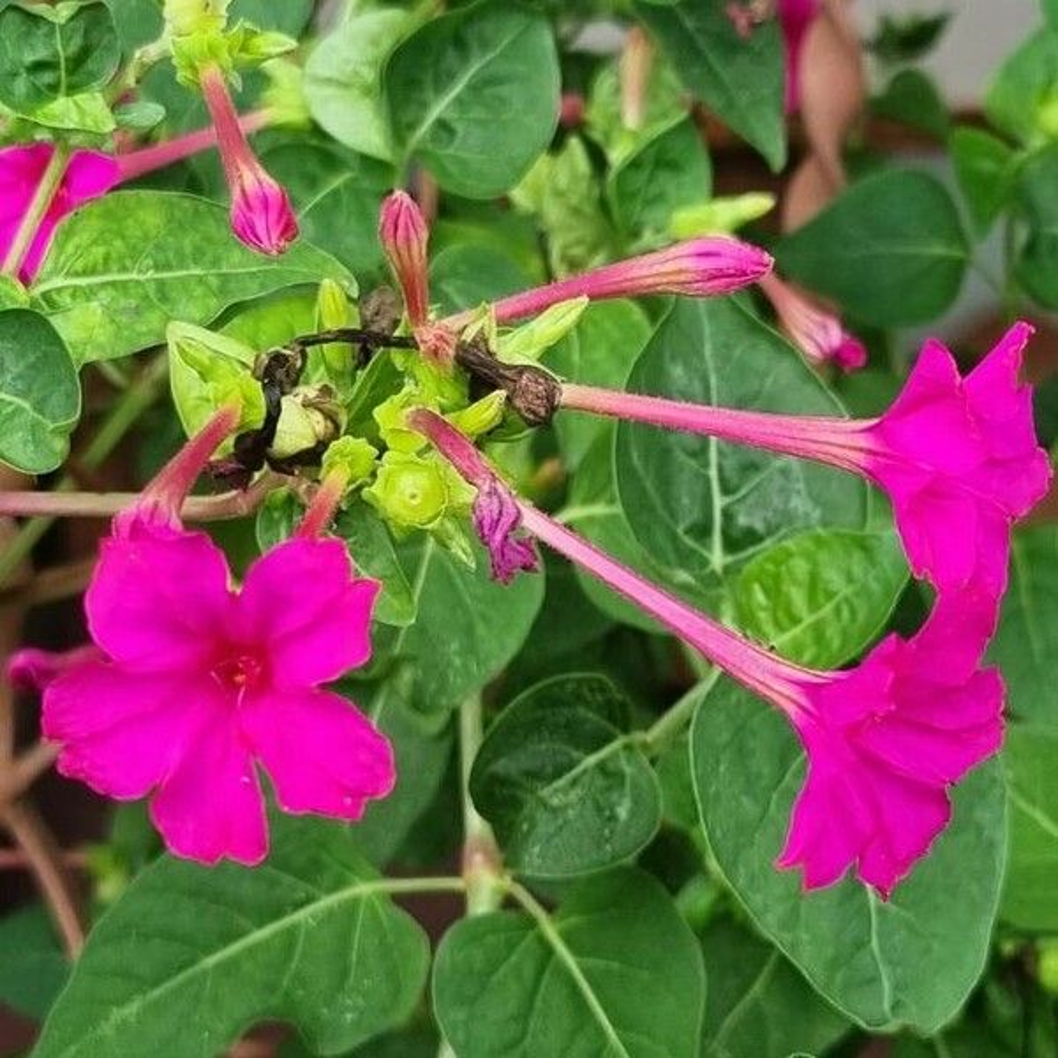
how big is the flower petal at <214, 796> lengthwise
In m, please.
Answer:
around 0.013 metres
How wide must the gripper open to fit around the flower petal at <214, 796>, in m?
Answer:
around 0.009 metres
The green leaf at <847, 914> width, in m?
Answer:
around 0.035 metres
